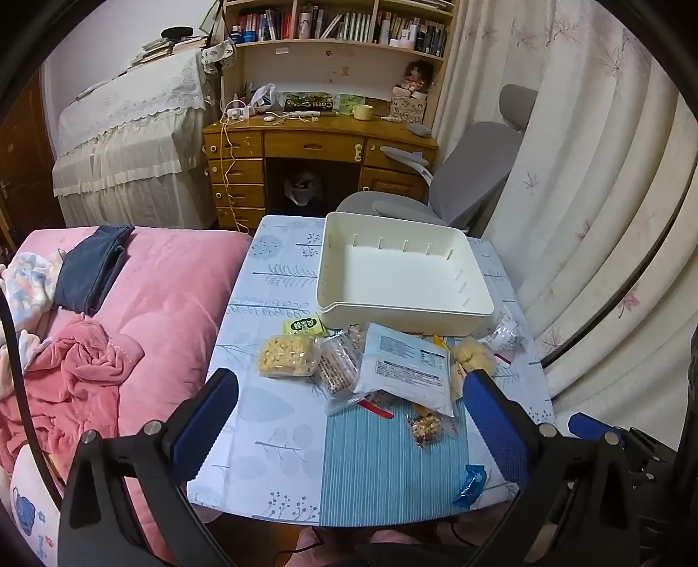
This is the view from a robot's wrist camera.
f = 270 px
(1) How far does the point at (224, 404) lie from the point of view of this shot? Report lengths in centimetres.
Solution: 9.5 centimetres
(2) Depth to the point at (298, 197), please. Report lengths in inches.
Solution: 63.9 inches
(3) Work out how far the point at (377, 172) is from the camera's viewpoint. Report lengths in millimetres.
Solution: 1226 millimetres
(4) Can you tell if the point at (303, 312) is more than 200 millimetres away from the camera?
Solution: yep
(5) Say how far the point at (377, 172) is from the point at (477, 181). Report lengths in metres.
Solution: 0.613 metres
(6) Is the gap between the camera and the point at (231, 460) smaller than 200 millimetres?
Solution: nope
